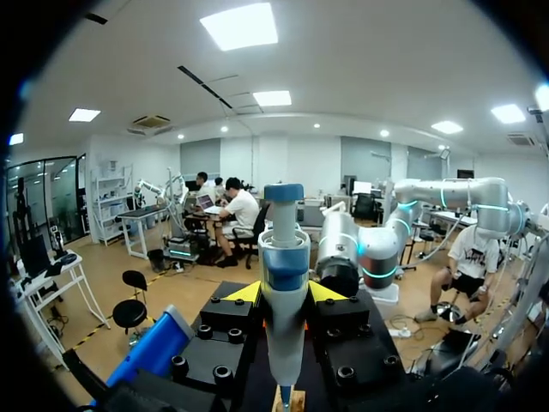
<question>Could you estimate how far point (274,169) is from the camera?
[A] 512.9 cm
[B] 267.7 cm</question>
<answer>[A] 512.9 cm</answer>
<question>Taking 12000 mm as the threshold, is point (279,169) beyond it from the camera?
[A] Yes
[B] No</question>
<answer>[B] No</answer>
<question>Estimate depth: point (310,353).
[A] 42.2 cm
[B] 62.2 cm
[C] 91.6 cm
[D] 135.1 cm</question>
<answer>[A] 42.2 cm</answer>
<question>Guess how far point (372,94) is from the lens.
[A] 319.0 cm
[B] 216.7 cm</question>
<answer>[B] 216.7 cm</answer>
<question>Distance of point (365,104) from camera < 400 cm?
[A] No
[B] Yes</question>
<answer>[B] Yes</answer>
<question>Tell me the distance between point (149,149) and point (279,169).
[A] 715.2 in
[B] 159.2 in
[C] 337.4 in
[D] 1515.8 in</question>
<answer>[B] 159.2 in</answer>
